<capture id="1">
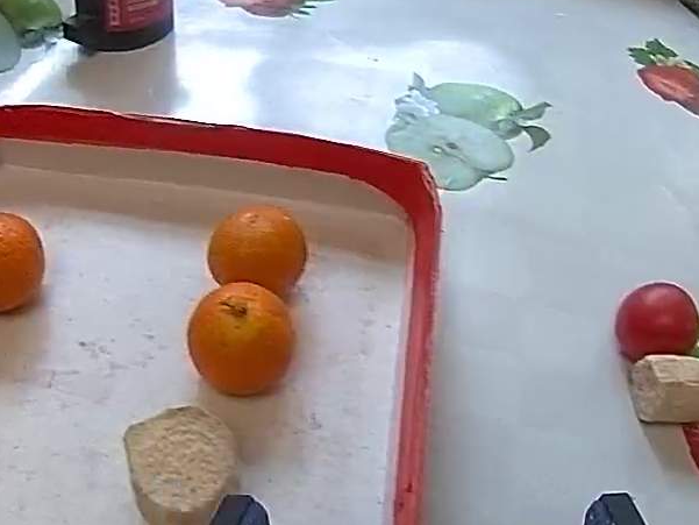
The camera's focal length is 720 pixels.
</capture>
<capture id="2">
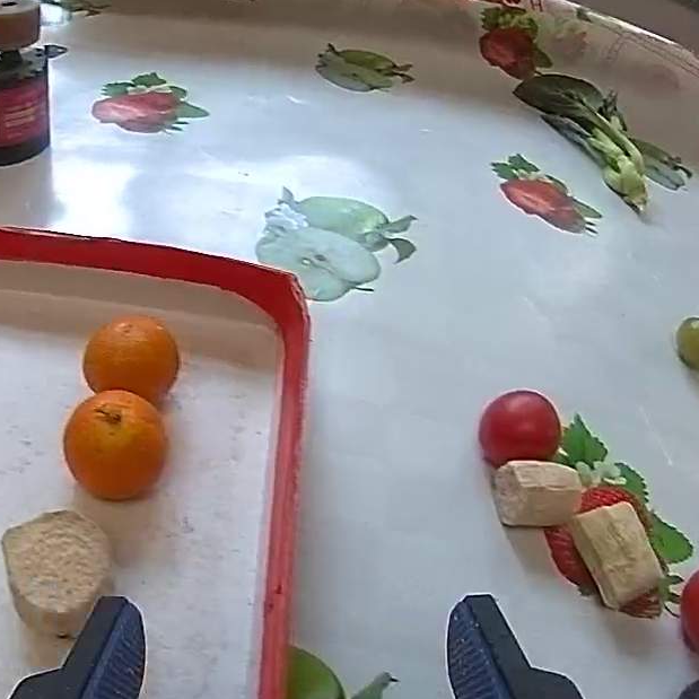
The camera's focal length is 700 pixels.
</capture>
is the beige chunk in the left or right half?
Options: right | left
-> left
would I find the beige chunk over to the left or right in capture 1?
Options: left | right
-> left
